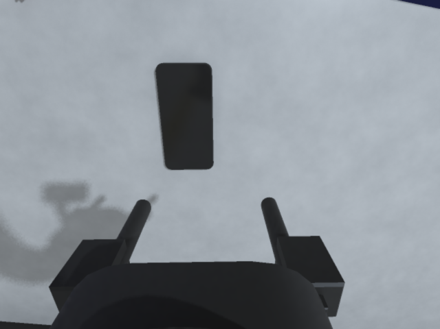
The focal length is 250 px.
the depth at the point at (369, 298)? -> 54.5 cm
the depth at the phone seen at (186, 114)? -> 36.5 cm
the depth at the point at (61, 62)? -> 34.0 cm
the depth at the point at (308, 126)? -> 38.5 cm
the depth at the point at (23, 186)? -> 41.5 cm
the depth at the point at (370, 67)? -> 35.2 cm
